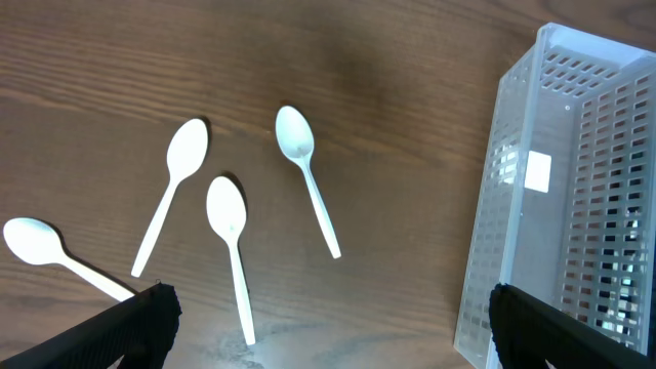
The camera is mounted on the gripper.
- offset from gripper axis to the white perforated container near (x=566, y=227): 269 mm to the right, then 135 mm down.
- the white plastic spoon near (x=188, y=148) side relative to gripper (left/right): Left.
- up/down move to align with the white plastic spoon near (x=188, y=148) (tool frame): 45 mm down.
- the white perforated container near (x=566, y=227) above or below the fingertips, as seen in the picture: Above.
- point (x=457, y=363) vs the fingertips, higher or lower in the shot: Lower.
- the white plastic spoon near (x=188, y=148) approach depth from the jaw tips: 257 mm.
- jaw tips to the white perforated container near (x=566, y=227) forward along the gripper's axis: 247 mm.
